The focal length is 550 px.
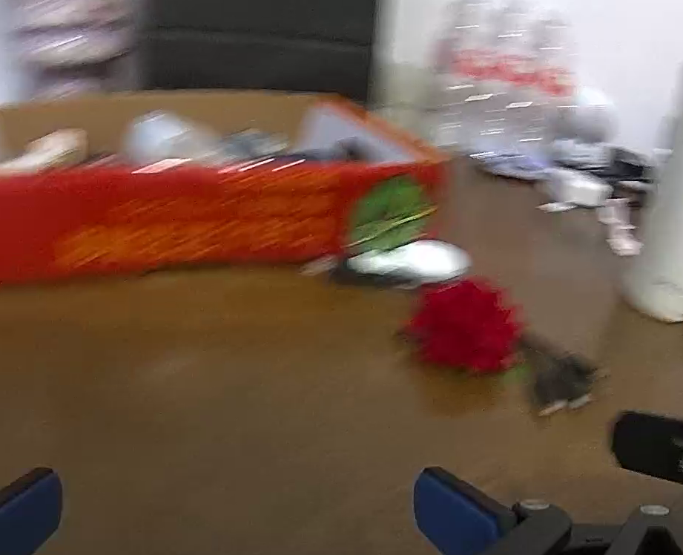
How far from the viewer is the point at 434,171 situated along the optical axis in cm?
35.8

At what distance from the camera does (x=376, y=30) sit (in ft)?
1.83

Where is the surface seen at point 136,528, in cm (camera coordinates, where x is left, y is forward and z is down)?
(6.9, 16.7, 8.6)

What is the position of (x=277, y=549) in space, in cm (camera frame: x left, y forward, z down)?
(1.9, 17.1, 9.2)

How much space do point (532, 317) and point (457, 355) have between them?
0.336 feet

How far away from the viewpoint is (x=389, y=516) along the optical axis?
19.3 centimetres

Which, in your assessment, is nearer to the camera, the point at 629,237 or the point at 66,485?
the point at 66,485

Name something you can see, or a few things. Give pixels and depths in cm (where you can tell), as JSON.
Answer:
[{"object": "red cardboard box", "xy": [137, 225], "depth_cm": 29.5}, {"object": "black multi-plug cable", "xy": [560, 381]}]

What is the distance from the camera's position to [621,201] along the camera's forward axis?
58.9 cm

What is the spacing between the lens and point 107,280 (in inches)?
12.06

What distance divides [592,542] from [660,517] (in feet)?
0.05

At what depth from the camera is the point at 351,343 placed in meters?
0.29

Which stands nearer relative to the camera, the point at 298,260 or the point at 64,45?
the point at 298,260

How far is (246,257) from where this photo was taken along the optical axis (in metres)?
0.34

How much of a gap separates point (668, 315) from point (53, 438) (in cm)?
42.0

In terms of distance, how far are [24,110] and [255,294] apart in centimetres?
30.5

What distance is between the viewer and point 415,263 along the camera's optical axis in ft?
1.17

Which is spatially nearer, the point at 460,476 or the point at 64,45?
the point at 460,476
